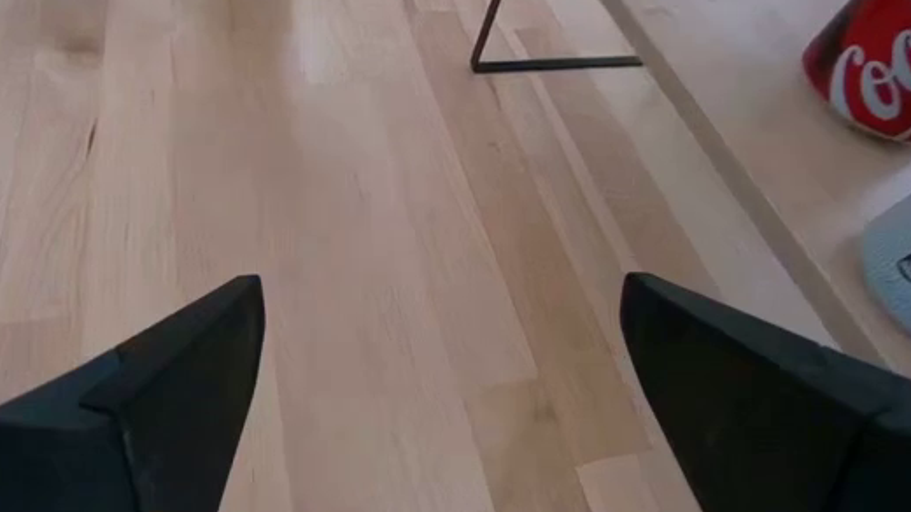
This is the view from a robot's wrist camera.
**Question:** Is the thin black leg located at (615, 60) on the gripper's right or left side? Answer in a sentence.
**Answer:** Pretty sure it's right.

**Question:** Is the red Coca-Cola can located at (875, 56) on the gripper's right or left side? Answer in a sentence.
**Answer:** Pretty sure it's right.

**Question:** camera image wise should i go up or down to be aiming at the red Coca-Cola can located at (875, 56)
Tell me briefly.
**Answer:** Needs to go up.

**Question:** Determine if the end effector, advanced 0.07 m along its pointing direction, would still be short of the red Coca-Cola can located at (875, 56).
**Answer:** yep

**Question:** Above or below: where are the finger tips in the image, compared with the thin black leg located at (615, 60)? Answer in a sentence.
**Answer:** The finger tips appear below the thin black leg located at (615, 60) in the image.

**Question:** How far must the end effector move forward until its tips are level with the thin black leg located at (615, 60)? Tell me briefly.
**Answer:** 0.403 m along the approach axis.

